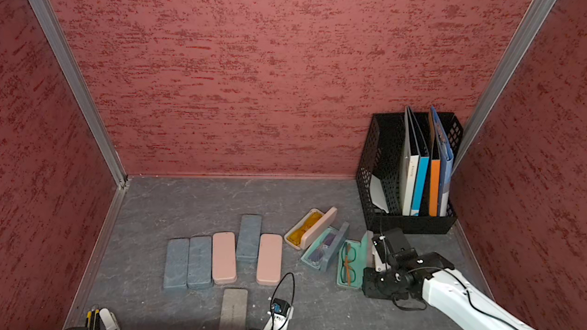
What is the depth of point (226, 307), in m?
0.886
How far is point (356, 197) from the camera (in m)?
1.183
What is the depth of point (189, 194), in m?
1.189
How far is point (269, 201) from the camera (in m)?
1.166
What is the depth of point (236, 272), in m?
0.972
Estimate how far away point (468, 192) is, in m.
1.118
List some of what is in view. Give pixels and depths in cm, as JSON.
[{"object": "pink case with yellow glasses", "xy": [311, 226], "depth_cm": 99.3}, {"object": "cyan book", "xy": [420, 194], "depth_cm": 96.4}, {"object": "white book", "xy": [409, 169], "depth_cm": 89.7}, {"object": "black mesh file holder", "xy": [378, 178], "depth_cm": 121.5}, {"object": "blue book", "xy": [446, 162], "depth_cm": 85.9}, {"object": "orange book", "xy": [434, 168], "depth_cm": 89.3}]
